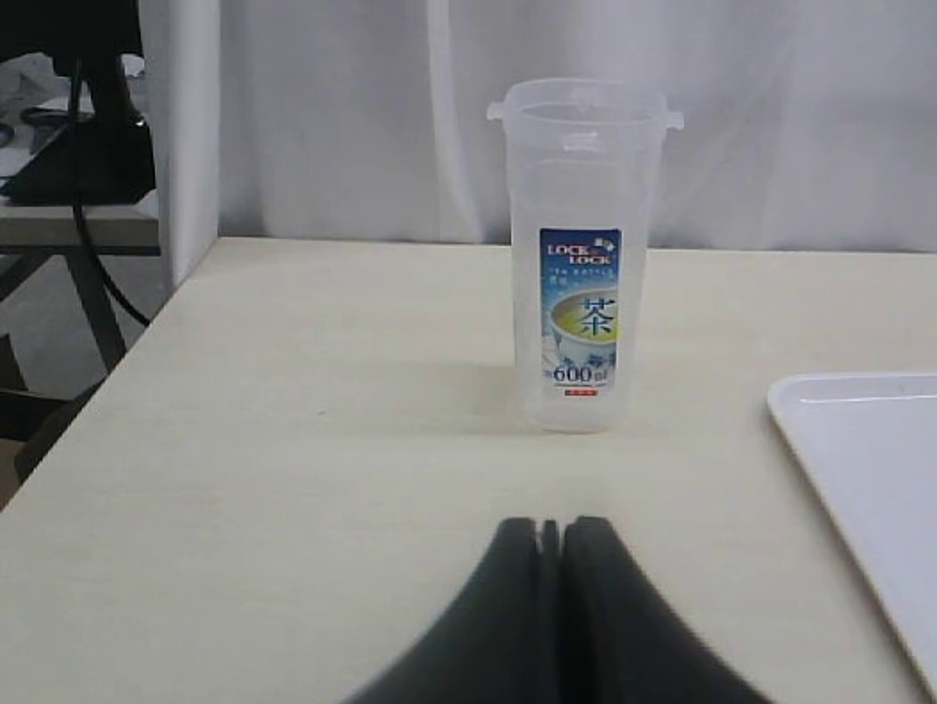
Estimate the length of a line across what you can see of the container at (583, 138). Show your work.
True span ≈ 17.9 cm
Edge pixels: (585, 81), (585, 430)
Span in the image = 430 - 81 = 349 px
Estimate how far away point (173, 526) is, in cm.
39.9
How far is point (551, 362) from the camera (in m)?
0.447
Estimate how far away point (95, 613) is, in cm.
35.5
